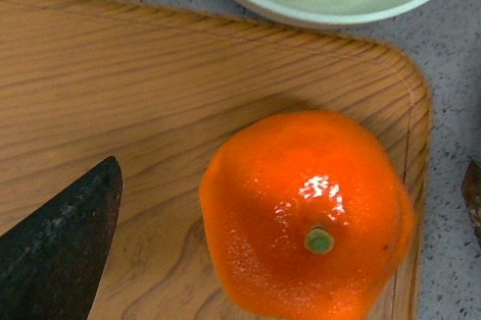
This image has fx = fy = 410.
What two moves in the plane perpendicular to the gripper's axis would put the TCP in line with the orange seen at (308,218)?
Move the gripper 0.7 centimetres right and 2.4 centimetres down.

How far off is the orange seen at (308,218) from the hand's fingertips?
Distance is 2.6 centimetres.

